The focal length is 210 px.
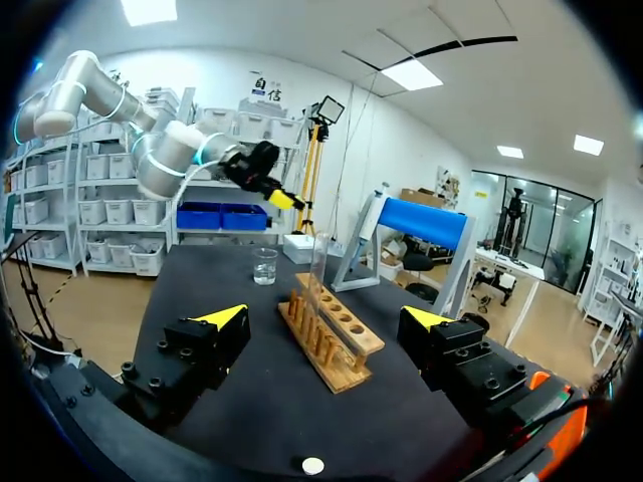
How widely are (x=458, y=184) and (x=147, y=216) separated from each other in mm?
5962

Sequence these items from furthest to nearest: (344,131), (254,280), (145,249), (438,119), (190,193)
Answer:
(438,119), (344,131), (190,193), (145,249), (254,280)

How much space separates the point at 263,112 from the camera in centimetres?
209.9

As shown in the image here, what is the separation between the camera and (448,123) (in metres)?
3.062

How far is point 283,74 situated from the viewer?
204.5 cm

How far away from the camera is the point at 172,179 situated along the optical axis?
1.203ft

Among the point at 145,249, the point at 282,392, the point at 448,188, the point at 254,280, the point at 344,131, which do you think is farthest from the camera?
the point at 448,188

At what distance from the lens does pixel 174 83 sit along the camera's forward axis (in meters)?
1.447

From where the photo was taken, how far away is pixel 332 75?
2.326 m

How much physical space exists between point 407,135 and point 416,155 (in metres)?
0.438

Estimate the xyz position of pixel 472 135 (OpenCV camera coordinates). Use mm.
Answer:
(2949, -2003, 3147)

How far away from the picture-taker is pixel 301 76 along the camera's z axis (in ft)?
7.073

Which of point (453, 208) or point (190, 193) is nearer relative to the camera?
point (190, 193)

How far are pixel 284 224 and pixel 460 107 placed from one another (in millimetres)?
3121

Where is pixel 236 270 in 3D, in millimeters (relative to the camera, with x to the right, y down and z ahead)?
(-265, 106, 584)

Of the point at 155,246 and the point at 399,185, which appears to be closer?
the point at 155,246

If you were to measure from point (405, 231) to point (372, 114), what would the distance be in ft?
10.042

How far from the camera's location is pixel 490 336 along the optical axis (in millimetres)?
1398

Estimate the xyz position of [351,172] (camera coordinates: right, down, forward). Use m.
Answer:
(0.358, -0.886, 2.899)

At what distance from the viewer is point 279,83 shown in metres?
2.068

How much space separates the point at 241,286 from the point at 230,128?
1.619 metres

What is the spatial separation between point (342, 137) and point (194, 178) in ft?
6.465

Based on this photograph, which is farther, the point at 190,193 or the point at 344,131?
the point at 344,131
